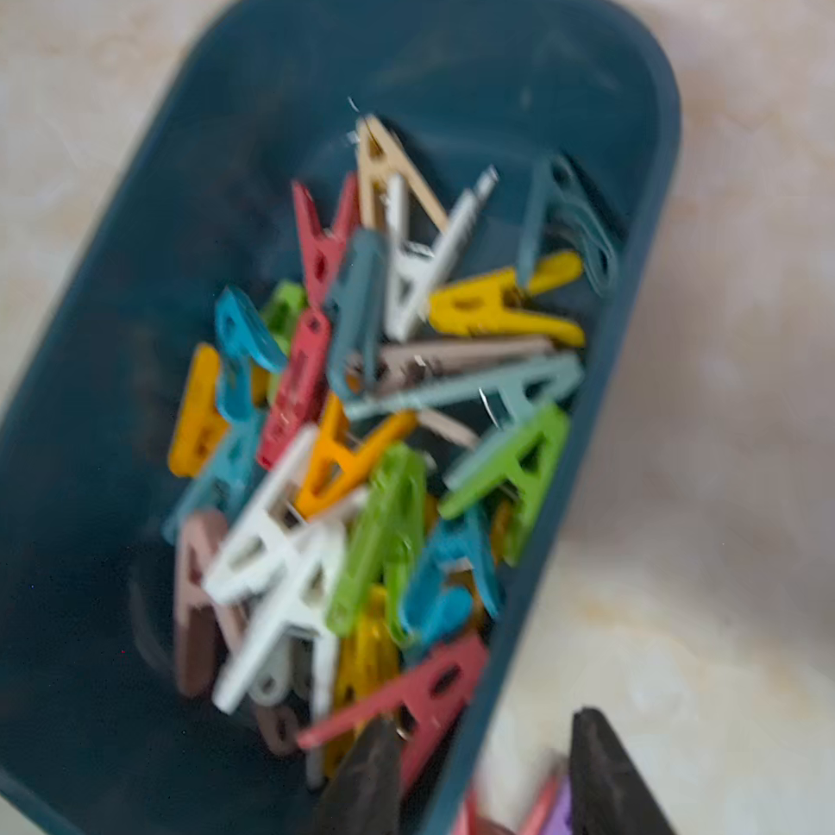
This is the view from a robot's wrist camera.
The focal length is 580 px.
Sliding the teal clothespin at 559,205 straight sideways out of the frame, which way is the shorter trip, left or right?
right
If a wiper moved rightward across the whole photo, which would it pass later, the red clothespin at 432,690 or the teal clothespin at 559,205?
the teal clothespin
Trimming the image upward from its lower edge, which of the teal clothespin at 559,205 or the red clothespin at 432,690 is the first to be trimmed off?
the red clothespin
